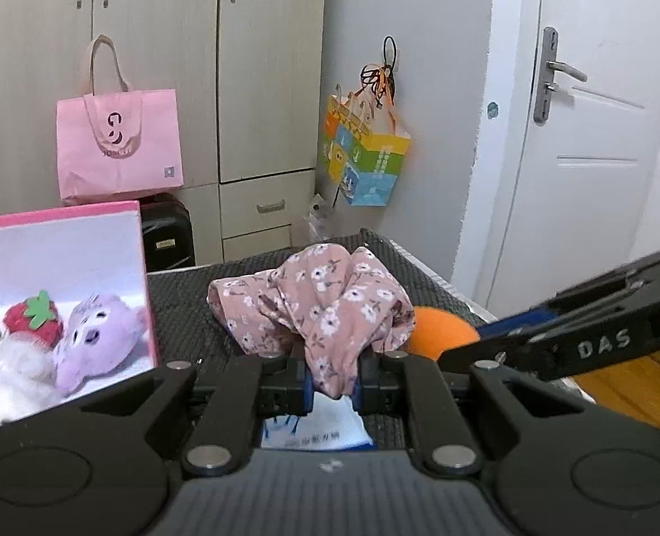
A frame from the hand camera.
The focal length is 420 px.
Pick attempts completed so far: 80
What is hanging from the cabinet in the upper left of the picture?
A pink tote bag
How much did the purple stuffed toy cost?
I can't tell its price from the photo.
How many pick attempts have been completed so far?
80 pick attempts have been completed so far.
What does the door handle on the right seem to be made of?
Metal
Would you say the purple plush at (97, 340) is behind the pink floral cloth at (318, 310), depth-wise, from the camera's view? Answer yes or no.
yes
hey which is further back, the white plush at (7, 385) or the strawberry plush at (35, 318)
the strawberry plush
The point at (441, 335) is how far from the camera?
23.1 cm
